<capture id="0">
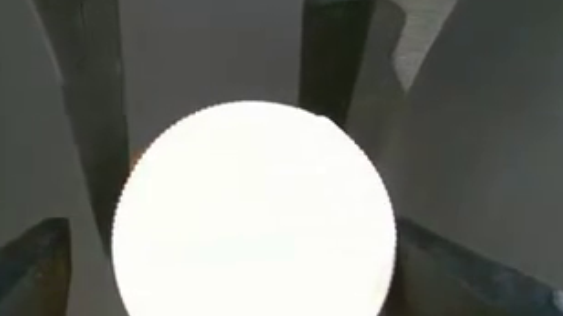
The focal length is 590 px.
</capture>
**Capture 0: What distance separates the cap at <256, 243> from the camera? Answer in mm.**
91

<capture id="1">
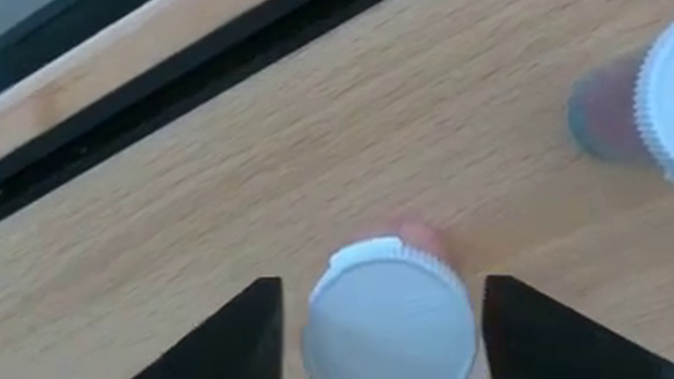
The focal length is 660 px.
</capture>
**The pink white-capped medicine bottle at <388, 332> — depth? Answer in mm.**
99

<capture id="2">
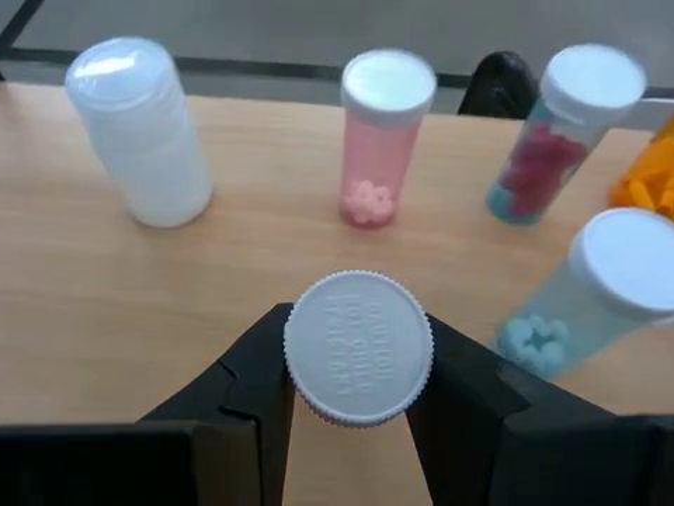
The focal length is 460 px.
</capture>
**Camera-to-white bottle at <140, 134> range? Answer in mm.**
135

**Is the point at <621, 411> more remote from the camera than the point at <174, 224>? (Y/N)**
N

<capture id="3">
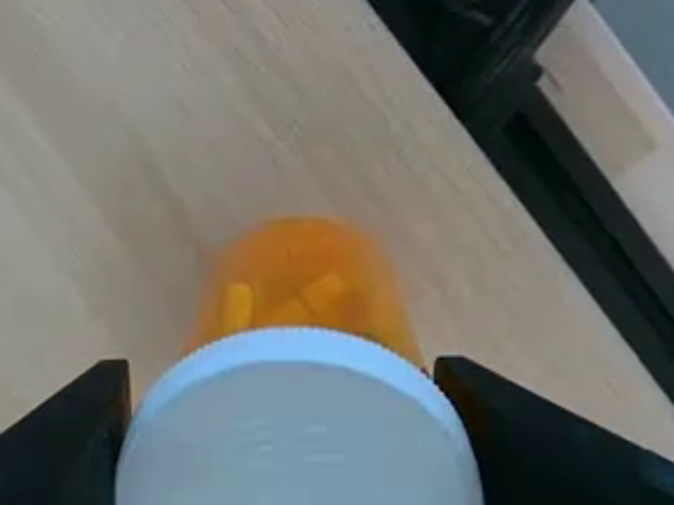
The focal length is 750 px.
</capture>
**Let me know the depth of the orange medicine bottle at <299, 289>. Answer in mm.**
144

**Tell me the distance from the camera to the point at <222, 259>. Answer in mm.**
157

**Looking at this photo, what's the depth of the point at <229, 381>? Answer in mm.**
83

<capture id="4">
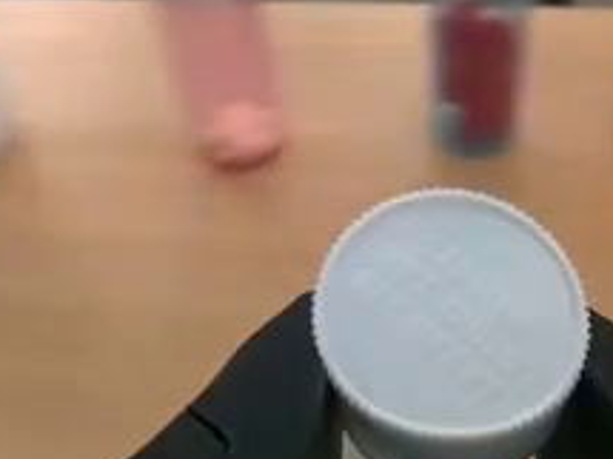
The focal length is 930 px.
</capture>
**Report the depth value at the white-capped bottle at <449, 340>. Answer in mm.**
87

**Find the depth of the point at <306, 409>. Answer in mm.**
79

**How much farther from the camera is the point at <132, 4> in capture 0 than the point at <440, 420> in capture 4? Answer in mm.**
217

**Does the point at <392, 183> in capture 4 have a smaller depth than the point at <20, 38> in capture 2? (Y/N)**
Y

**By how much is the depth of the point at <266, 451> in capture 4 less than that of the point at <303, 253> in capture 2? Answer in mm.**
101

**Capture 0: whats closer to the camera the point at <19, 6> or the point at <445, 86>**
point at <445, 86>

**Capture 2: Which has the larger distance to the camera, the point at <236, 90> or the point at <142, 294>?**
point at <236, 90>

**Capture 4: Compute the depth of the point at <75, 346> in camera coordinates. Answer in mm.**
211

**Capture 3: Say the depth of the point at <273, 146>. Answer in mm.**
155

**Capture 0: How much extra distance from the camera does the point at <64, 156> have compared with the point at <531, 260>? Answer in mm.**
44

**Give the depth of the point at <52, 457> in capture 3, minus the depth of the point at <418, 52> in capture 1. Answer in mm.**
-83

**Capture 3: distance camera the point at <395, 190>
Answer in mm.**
158

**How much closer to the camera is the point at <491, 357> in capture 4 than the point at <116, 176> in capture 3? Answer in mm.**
69

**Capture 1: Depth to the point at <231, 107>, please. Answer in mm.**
163

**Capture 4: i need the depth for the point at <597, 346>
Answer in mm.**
87

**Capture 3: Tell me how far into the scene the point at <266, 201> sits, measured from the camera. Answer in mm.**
157

